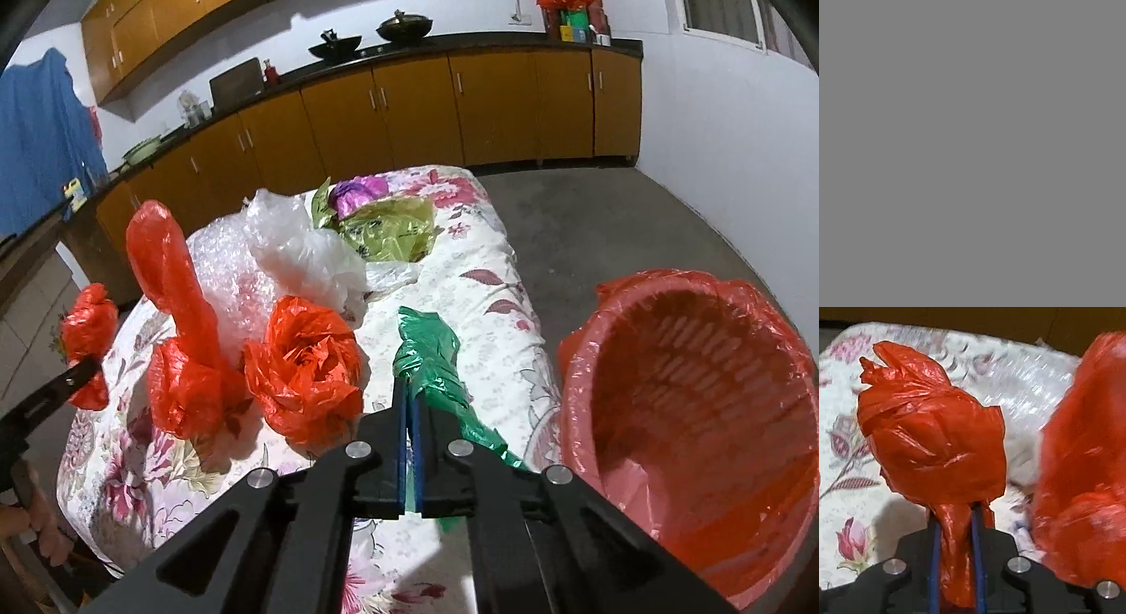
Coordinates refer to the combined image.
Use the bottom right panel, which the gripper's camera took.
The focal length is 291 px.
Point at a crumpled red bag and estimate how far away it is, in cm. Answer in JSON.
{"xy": [931, 438], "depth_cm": 10.4}
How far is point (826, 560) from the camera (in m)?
0.172
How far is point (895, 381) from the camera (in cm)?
12.4
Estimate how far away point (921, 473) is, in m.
0.107
